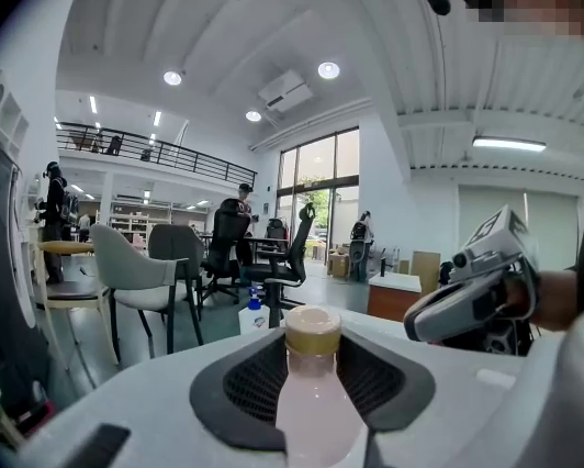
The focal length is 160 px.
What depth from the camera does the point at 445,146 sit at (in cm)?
208.1

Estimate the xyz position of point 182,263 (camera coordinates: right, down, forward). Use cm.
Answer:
(-56.5, 14.0, 77.7)

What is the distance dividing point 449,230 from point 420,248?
773mm

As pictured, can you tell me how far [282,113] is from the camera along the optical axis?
5682 mm

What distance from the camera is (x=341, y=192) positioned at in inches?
194.95

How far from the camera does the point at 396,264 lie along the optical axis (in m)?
3.21

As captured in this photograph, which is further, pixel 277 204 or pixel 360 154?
pixel 277 204

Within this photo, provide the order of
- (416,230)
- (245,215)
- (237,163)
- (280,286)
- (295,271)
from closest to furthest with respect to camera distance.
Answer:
(280,286) → (295,271) → (245,215) → (416,230) → (237,163)

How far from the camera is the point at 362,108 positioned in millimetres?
3930

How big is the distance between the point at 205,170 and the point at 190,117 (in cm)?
209.6

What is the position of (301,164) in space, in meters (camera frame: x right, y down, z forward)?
(0.320, -2.654, 6.089)

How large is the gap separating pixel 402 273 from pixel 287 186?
16.665 feet

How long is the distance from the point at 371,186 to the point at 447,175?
1858 mm

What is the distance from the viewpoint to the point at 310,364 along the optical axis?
76 millimetres

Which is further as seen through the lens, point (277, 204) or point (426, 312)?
point (277, 204)

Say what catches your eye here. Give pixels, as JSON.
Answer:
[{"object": "pale bottle", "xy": [314, 404]}]

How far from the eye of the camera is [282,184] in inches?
262.50

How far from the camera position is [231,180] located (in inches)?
252.22
